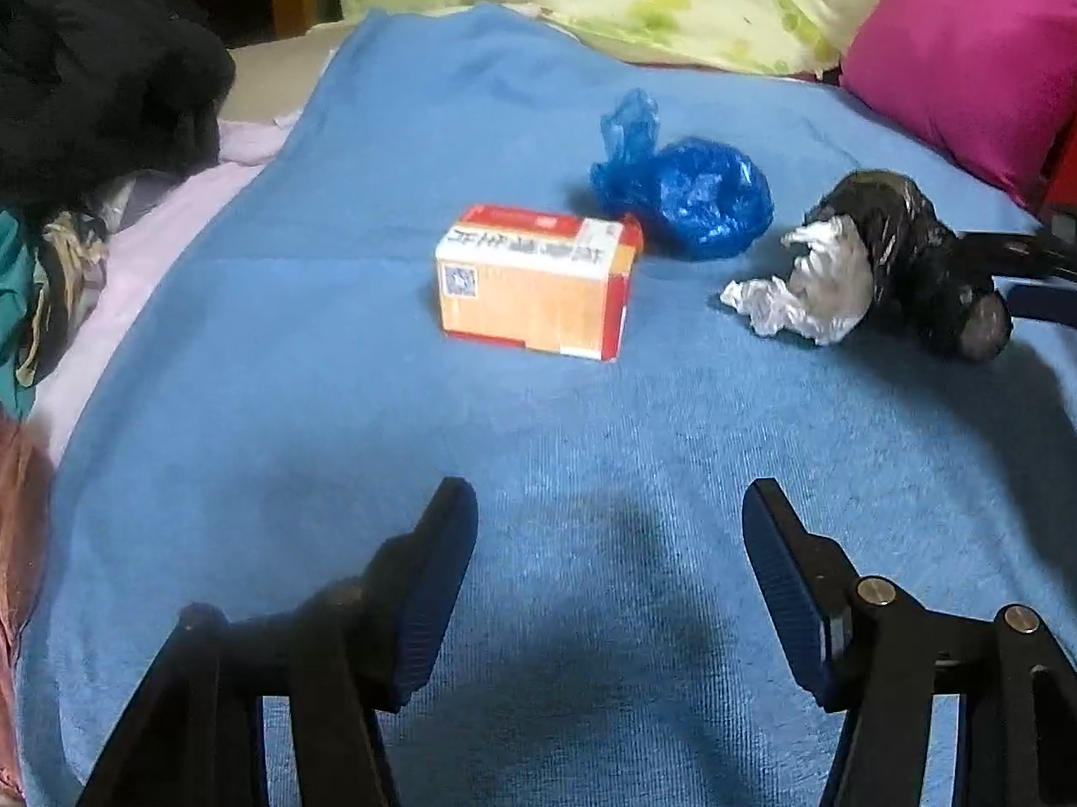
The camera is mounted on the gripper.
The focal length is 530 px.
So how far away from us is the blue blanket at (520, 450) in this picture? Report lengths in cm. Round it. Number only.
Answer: 19
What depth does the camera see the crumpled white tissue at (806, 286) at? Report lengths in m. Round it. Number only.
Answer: 0.22
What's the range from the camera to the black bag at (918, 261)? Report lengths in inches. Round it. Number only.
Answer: 9
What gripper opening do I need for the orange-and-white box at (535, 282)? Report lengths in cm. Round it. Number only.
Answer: 8
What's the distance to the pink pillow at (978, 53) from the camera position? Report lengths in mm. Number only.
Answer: 395
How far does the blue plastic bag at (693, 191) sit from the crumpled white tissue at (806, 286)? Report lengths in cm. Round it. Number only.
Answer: 8
